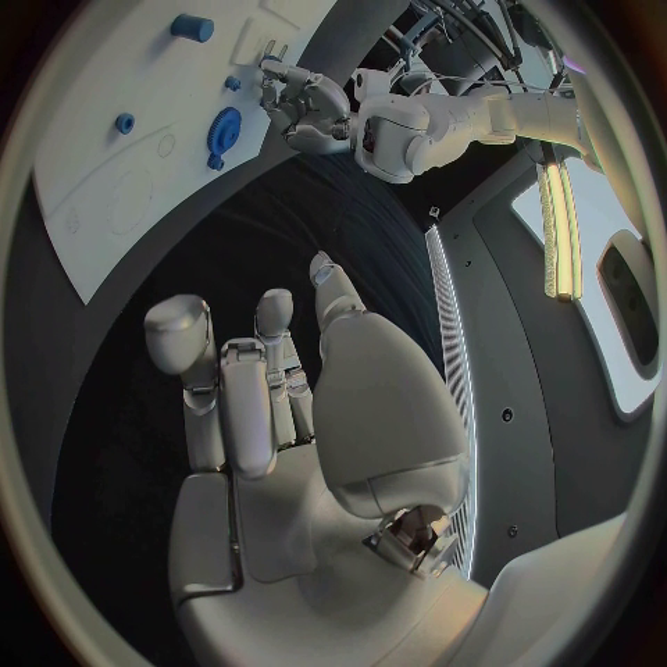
| the spot at x=217, y=166 camera range (metres) | 0.215 |
| the spot at x=393, y=296–the spot at x=409, y=217 distance (metres) | 1.598 |
| the spot at x=393, y=296 depth (metres) | 1.398 |
